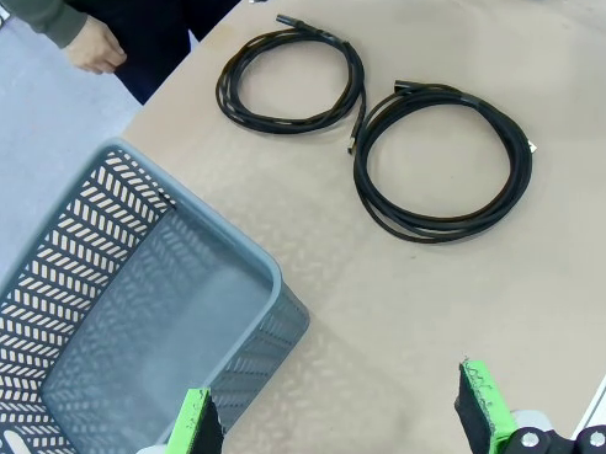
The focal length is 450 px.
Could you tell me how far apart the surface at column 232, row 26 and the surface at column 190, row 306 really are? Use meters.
0.375 meters

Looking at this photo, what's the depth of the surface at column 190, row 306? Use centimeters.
43.4 centimeters

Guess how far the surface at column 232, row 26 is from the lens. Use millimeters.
562 millimeters

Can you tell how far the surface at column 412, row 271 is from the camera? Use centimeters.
38.8 centimeters

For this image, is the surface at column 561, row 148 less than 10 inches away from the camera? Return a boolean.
False

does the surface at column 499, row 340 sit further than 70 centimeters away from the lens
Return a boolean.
False

